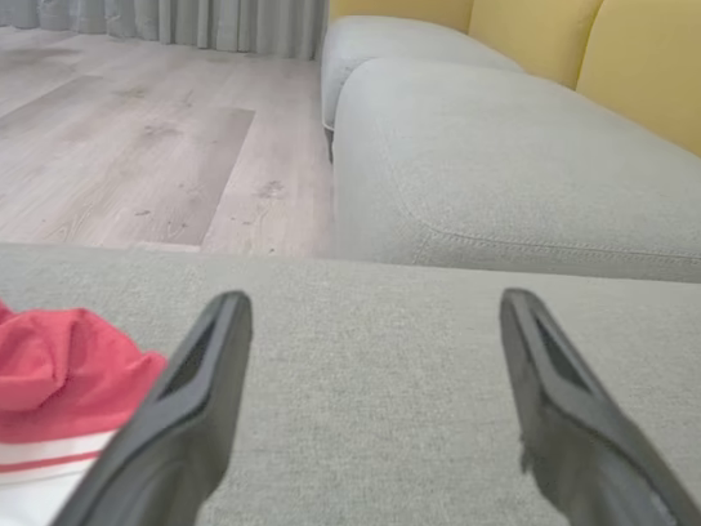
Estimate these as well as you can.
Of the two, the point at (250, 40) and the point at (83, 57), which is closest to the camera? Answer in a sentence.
Of the point at (250, 40) and the point at (83, 57), the one in front from the camera's view is the point at (83, 57).
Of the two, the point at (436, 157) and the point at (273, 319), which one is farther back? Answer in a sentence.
For the point at (436, 157) versus the point at (273, 319), the deeper object is the point at (436, 157).
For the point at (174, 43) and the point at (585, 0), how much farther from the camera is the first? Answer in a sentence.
From the camera, the point at (174, 43) is more distant than the point at (585, 0) by 6.2 ft.
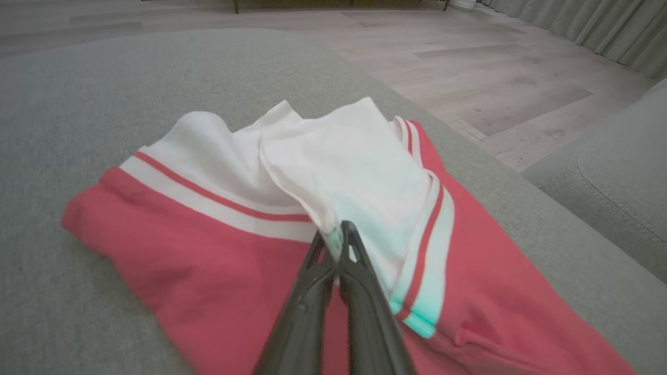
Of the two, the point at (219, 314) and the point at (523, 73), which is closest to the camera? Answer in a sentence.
Of the point at (219, 314) and the point at (523, 73), the one in front from the camera's view is the point at (219, 314).
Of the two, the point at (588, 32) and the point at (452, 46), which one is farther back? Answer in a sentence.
For the point at (588, 32) versus the point at (452, 46), the deeper object is the point at (588, 32).
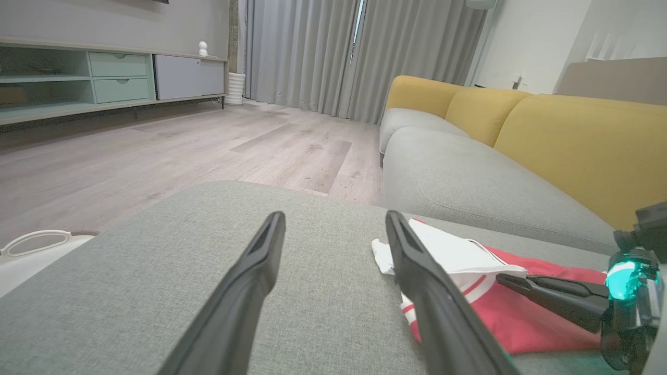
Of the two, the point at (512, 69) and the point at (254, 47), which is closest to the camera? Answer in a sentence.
Of the point at (512, 69) and the point at (254, 47), the one in front from the camera's view is the point at (512, 69).
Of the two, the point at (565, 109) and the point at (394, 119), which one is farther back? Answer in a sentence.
For the point at (565, 109) versus the point at (394, 119), the deeper object is the point at (394, 119).
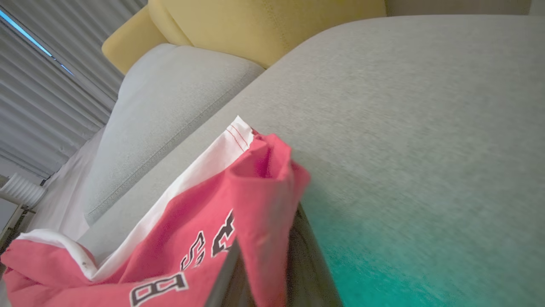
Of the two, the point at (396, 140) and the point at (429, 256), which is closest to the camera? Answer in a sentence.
Of the point at (396, 140) and the point at (429, 256), the one in front from the camera's view is the point at (429, 256).
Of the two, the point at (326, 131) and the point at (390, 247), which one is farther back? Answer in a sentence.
For the point at (326, 131) versus the point at (390, 247), the deeper object is the point at (326, 131).
